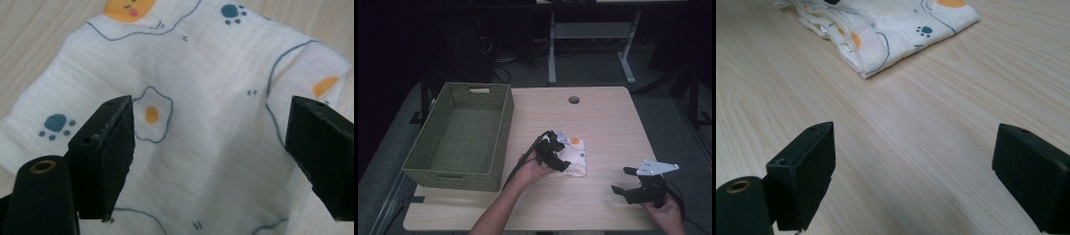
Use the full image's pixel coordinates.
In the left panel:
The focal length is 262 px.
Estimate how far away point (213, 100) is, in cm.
13.8
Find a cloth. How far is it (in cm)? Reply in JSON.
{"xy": [186, 110], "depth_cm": 14.2}
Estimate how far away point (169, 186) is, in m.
0.135
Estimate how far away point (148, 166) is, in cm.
13.9
